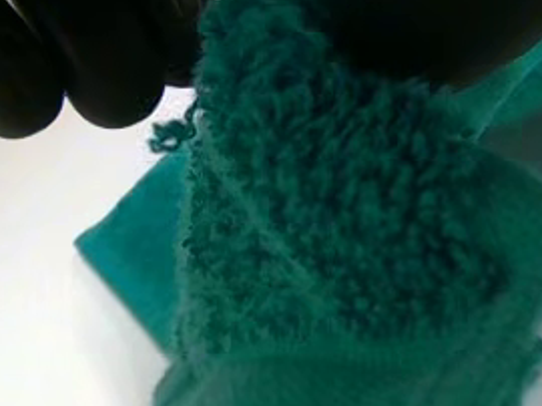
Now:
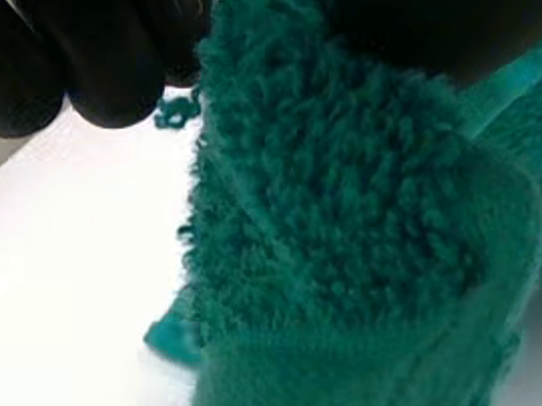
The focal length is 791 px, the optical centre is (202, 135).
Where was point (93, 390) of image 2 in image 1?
[71, 328]
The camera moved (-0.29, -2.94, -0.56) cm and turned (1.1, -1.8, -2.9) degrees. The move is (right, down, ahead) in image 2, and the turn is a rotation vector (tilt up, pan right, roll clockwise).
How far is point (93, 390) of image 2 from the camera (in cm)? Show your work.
Match in image 1: (71, 328)
Lens distortion: small
With the camera's turn undone = (71, 328) rotated by (-1.1, 1.8, 2.9) degrees = (86, 337)
Parallax in y = 337 - 390 = -53 px
Pixels from centre = 337 - 135 = 202 px
Depth = (focal length · move down - pixels from centre · move ahead) / parallax = (791 · (-2.94) - 202 · (-0.56)) / (-53) = (-2325.54 - (-113.12)) / (-53) = -2212.42 / (-53) = 41.7 cm
